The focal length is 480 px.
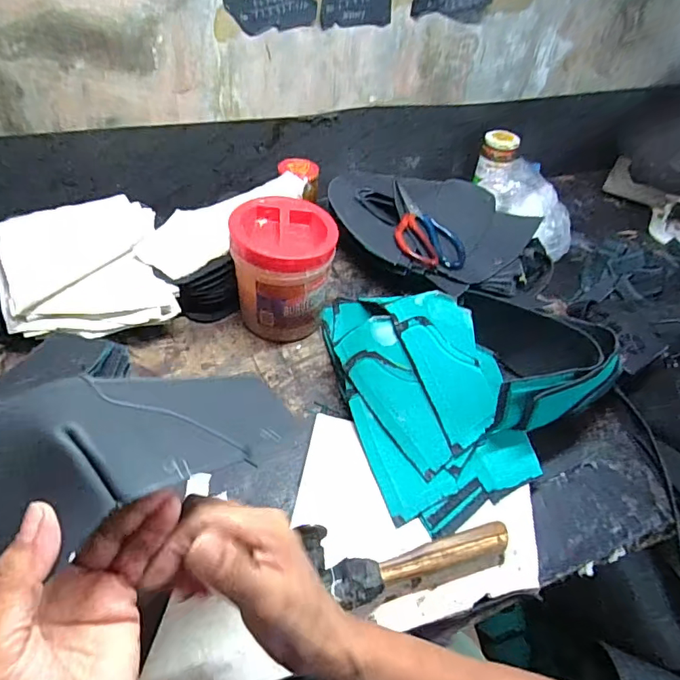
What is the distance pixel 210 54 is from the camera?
63.3 centimetres

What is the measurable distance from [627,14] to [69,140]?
2.942ft

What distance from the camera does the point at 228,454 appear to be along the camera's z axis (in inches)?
11.00

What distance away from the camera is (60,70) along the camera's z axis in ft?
1.916

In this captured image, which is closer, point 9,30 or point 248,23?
point 9,30

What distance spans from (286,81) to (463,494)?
1.989 ft

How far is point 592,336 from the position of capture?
0.523m

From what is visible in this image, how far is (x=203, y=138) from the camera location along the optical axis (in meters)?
0.704

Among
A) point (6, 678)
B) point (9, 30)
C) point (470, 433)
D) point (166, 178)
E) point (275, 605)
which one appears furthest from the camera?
point (166, 178)

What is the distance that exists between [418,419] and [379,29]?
565 mm

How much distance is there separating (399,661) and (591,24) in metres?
0.952

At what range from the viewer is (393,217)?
70.6 cm

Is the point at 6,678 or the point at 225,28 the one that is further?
the point at 225,28

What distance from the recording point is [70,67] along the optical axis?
0.587 meters

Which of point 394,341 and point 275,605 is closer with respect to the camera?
point 275,605

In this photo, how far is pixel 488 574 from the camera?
0.410m

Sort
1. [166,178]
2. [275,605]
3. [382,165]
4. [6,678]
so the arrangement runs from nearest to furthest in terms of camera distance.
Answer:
1. [6,678]
2. [275,605]
3. [166,178]
4. [382,165]

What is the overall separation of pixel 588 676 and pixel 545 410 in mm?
518

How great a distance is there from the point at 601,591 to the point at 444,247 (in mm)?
572

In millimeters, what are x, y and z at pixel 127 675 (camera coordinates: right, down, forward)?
(-99, 156, 223)

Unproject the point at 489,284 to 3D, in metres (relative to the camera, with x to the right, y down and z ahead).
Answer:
(0.213, -0.079, 0.677)

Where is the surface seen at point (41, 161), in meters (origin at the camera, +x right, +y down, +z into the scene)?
(-0.403, -0.241, 0.645)

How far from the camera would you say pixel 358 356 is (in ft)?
1.666
